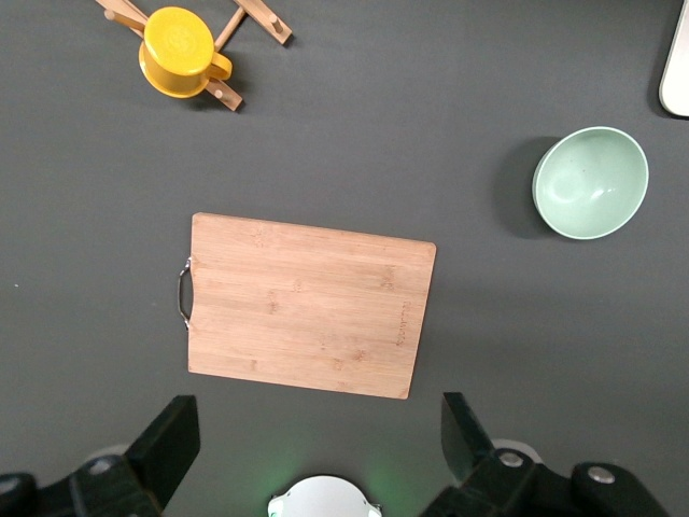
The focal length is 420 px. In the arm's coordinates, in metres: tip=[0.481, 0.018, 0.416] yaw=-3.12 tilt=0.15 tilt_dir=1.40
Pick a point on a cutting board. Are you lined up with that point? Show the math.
Cutting board: pixel (303, 306)
Going straight down, the gripper lands at: (348, 239)
Gap right in the picture ≈ -0.065 m
Gap up in the picture ≈ -0.095 m
Picture right, in the arm's axes = (cos(yaw), sin(yaw)) = (cos(-3.12), sin(-3.12)) = (-1.000, -0.022)
Picture up, in the arm's axes = (-sin(yaw), cos(yaw)) = (0.022, -1.000)
Move = gap right × picture right + gap up × picture up = -0.065 × (-1.000, -0.022) + (-0.095) × (0.022, -1.000) = (0.063, 0.096) m
Target = tip + move = (0.481, 0.018) + (0.063, 0.096) = (0.544, 0.114) m
Distance to move = √(0.063² + 0.096²) = 0.115 m
Lined up (within 0.02 m)? 0.115 ≥ 0.02, so no
